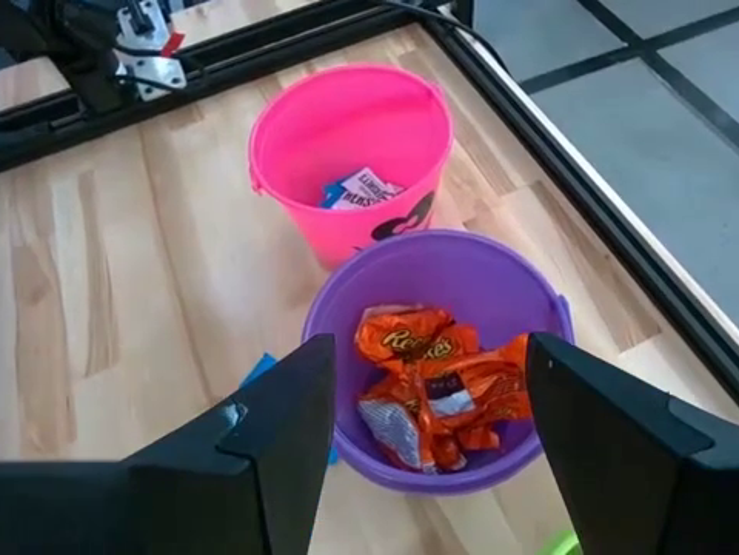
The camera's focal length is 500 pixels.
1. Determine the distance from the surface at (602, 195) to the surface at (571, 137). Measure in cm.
roughly 129.2 cm
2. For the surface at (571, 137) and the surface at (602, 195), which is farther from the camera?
The surface at (571, 137) is further.
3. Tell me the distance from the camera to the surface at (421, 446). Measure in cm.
About 30.7 cm from the camera.
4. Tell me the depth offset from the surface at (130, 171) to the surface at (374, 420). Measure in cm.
-19.3 cm.
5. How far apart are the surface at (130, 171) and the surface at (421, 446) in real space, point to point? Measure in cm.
Somewhere around 41.6 cm.
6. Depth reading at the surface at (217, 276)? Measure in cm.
Roughly 45.0 cm.
